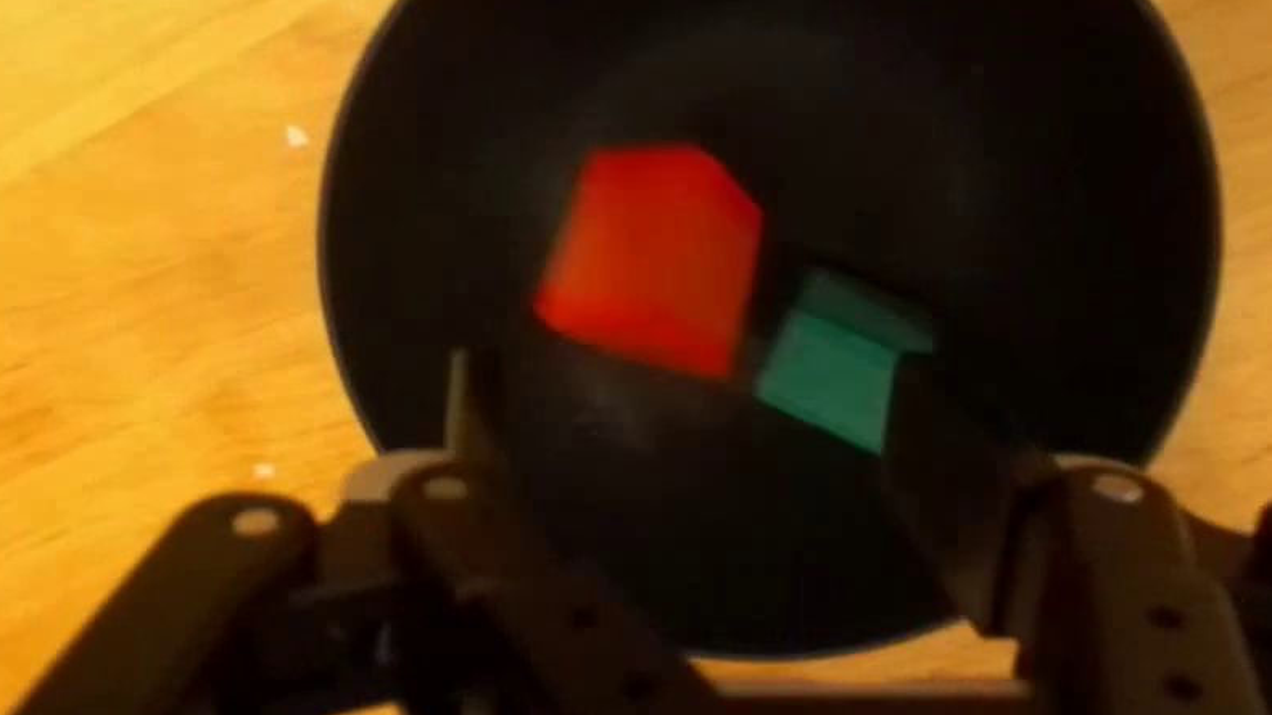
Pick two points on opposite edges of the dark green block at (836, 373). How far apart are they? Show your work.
Actual size ≈ 3.2 cm
Edges: (812, 427), (871, 300)
Size in pixels = √((871 - 812)² + (427 - 300)²) = 140 px
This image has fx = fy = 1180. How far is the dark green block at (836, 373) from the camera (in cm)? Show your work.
Distance = focal length × actual size / size in pixels = 1180 × 3.2 / 140 = 27.0 cm
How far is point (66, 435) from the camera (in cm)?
34.8
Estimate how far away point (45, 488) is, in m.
0.357
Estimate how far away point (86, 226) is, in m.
0.323
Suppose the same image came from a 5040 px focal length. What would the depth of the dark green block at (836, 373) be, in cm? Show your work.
Distance = focal length × actual size / size in pixels = 5040 × 3.2 / 140 = 115.2 cm
